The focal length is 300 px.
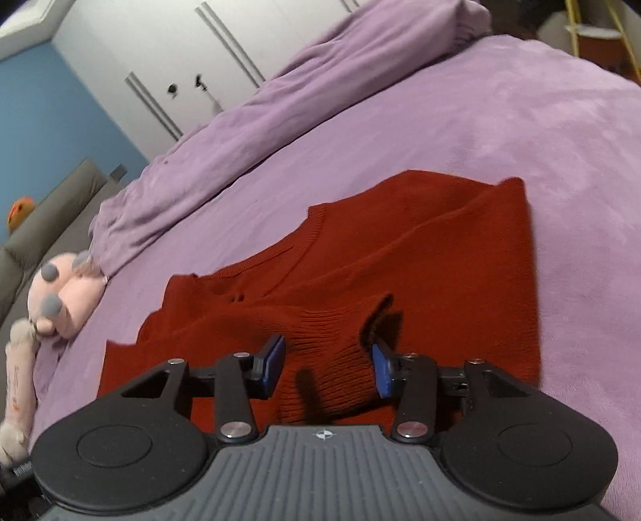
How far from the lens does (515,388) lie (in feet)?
0.23

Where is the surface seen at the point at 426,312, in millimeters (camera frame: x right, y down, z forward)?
(55, 21, 154)

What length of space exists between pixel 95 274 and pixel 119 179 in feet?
4.82

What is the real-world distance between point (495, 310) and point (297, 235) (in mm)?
198

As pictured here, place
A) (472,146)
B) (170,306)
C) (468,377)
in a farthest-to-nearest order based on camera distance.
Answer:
(170,306), (472,146), (468,377)

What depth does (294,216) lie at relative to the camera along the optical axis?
1.118 ft

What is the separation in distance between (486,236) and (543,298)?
4.8 cm

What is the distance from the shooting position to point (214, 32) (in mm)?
1384

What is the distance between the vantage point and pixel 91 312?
74.8 cm

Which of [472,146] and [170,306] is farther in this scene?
[170,306]

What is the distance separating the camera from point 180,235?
0.59 m

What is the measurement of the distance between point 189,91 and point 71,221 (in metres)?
1.20

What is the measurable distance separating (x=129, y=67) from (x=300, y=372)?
2.55 metres

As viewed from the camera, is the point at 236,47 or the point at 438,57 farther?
the point at 236,47

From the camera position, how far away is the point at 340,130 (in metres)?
0.45

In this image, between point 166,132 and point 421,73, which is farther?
point 166,132

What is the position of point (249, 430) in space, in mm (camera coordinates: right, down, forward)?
(-16, 34, 57)

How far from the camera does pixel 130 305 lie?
0.52m

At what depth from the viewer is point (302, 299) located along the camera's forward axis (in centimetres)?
20.9

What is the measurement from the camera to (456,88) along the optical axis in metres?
0.33

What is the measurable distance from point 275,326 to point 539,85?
384 millimetres

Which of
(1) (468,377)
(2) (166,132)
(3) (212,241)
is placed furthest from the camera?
(2) (166,132)

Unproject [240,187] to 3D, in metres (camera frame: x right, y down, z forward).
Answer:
(-0.163, -0.165, 0.547)
